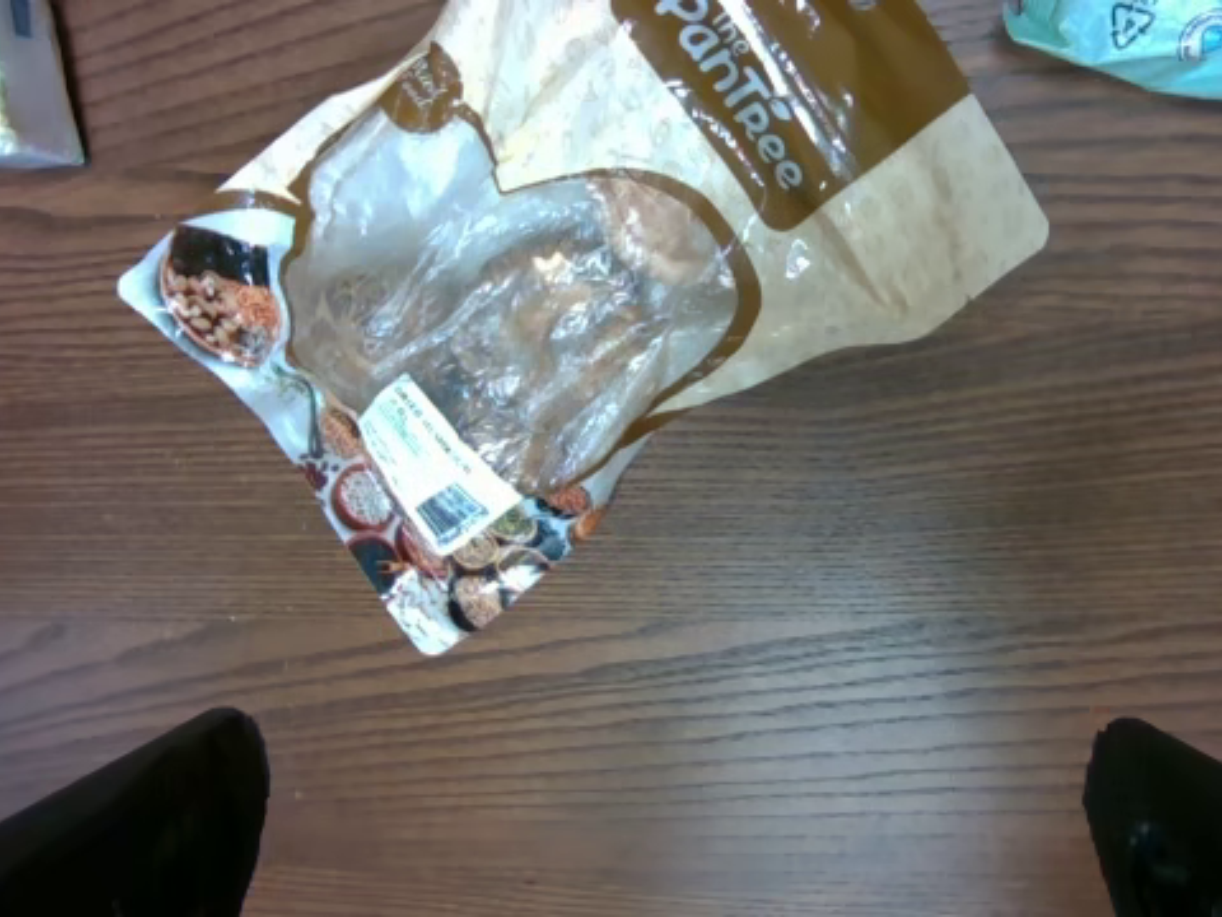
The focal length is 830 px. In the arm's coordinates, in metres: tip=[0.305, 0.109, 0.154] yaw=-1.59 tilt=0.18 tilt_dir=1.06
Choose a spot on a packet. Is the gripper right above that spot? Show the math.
Packet: pixel (655, 194)
Spot straight below the gripper: (785, 392)
Error right in the picture ~ -0.033 m
Error up in the picture ~ 0.056 m
Picture right, in the arm's axes = (cos(yaw), sin(yaw)) = (cos(-1.59), sin(-1.59)) = (-0.019, -1.000)
Picture up, in the arm's axes = (-sin(yaw), cos(yaw)) = (1.000, -0.019)
Move = error right * picture right + error up * picture up = -0.033 * (-0.019, -1.000) + 0.056 * (1.000, -0.019) = (0.057, 0.032) m
Target = tip + move = (0.305, 0.109) + (0.057, 0.032) = (0.362, 0.141) m
Length of the move = sqrt(0.057**2 + 0.032**2) = 0.065 m
Lined up (within 0.02 m)? 0.065 >= 0.02, so no
